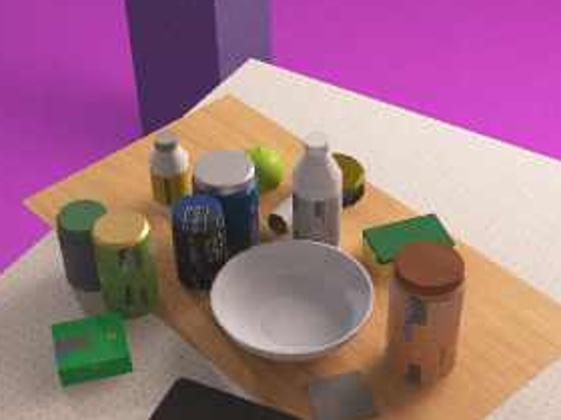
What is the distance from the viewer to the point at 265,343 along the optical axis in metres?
1.279

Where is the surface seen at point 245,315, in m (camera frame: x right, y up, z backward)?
(-0.042, -0.124, -1.309)

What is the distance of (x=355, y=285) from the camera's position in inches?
51.61

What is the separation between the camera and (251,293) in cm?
133.0

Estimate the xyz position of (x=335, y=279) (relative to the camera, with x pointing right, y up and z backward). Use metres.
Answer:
(0.066, -0.083, -1.332)

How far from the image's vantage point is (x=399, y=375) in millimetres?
1229

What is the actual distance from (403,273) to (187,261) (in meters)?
0.293

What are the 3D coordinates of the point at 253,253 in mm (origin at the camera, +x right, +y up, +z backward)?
(-33, -52, -1335)

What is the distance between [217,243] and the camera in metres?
1.310

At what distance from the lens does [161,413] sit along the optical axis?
1.198m

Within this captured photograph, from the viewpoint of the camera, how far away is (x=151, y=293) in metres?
1.307

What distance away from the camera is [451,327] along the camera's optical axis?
1.179 m

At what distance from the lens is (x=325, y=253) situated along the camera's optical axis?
1338 mm
